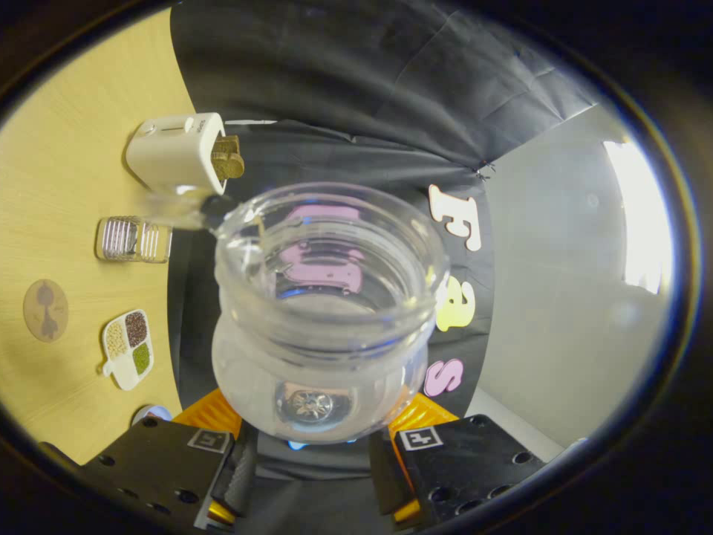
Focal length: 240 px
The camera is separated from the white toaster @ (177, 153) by 27 cm.
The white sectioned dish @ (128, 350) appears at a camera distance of 26 cm.
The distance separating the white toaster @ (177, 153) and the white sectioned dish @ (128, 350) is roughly 40 cm.
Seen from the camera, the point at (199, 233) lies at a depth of 64 cm.
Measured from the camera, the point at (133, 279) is 32 cm away.
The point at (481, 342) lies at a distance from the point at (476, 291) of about 29 cm.
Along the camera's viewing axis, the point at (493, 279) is 113 cm out.
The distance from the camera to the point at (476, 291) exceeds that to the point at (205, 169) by 74 cm.
